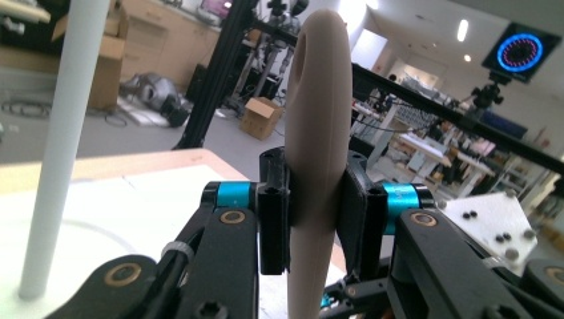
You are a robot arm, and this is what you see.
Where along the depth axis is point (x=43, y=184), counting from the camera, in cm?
21.5
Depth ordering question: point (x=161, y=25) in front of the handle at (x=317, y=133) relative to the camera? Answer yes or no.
No
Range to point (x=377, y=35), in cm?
463.0
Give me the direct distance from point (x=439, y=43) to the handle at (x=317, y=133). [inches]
213.6
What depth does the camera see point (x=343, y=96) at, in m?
0.082
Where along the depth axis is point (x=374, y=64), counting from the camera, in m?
4.716
